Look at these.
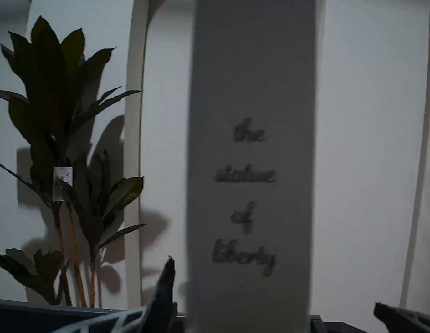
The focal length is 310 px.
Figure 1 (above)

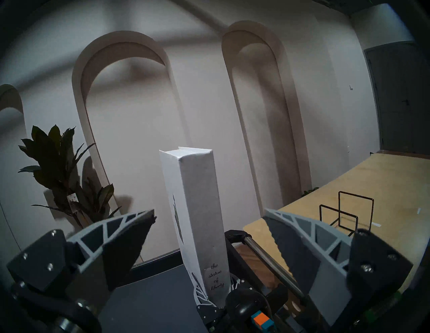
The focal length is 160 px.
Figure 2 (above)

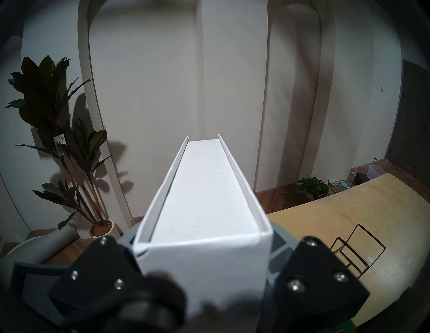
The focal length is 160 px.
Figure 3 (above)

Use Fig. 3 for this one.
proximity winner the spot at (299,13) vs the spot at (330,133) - the spot at (299,13)
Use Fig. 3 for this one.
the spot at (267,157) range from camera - 182 centimetres
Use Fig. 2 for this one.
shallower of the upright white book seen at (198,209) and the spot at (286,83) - the upright white book seen at (198,209)
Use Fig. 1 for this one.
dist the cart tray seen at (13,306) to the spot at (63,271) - 92 centimetres
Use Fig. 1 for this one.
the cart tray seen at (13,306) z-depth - 38 centimetres
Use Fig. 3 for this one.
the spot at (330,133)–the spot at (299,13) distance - 127 centimetres
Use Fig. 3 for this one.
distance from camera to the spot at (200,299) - 7 centimetres
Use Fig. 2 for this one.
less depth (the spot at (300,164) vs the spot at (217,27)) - the spot at (217,27)
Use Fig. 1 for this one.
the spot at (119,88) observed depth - 134 centimetres
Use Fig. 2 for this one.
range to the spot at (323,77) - 184 centimetres
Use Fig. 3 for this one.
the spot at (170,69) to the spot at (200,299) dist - 140 centimetres
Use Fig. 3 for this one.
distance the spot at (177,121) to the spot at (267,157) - 105 centimetres
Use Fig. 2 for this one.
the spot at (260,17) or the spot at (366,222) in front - the spot at (366,222)
